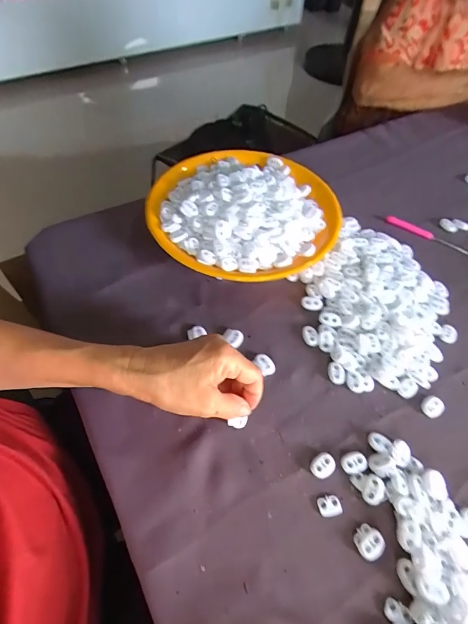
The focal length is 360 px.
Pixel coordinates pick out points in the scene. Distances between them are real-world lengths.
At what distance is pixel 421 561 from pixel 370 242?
0.35 m

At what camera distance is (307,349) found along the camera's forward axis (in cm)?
38.8

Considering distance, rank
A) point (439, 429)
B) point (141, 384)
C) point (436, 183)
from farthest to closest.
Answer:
point (436, 183), point (439, 429), point (141, 384)

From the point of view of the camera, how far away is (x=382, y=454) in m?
0.32

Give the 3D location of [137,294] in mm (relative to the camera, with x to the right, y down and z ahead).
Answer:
(-111, -20, 411)

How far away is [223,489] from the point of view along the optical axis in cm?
30.3

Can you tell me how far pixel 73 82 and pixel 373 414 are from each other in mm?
2403

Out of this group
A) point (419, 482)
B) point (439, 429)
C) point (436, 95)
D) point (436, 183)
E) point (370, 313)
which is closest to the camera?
point (419, 482)

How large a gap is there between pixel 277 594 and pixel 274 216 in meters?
0.36

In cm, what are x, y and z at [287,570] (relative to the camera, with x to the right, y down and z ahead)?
(4.1, 19.9, 27.5)

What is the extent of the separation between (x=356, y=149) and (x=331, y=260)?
0.953 feet

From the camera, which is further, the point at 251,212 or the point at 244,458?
the point at 251,212

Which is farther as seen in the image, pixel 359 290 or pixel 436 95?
pixel 436 95

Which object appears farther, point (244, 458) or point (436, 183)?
point (436, 183)

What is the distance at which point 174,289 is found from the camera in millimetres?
422

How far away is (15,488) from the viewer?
0.971ft

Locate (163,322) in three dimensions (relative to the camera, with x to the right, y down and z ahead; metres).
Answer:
(-0.078, 0.012, 0.397)

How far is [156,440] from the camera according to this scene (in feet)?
1.06

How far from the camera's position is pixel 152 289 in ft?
1.37

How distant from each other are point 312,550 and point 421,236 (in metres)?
0.42

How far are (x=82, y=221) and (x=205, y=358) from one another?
0.32 meters

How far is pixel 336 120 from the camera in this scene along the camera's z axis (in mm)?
909

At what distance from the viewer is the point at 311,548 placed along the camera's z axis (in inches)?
11.15
